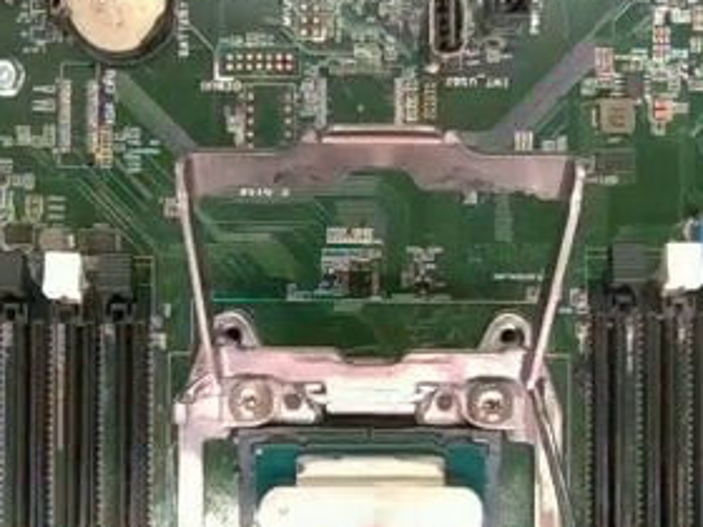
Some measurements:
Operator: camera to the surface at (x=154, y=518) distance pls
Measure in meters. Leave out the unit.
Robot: 0.199
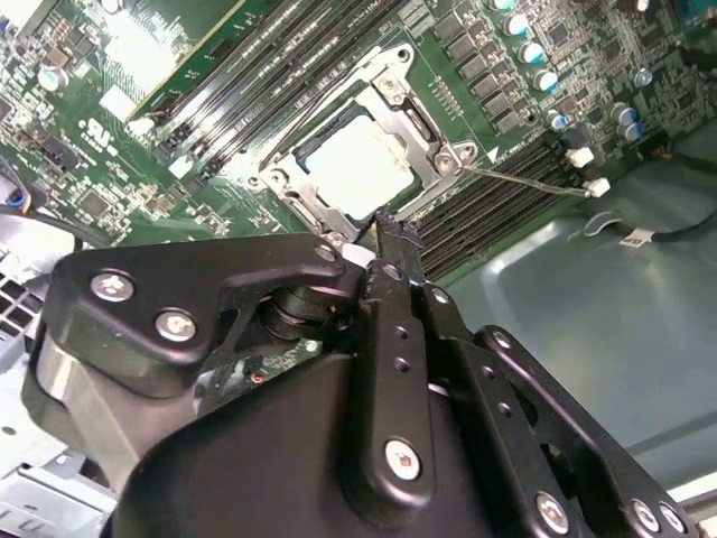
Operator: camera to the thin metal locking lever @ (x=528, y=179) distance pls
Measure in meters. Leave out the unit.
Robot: 0.227
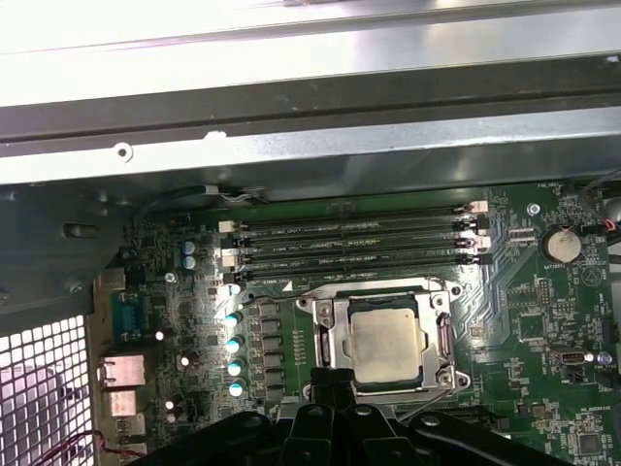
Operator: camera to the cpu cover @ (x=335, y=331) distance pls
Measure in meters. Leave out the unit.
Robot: 0.230
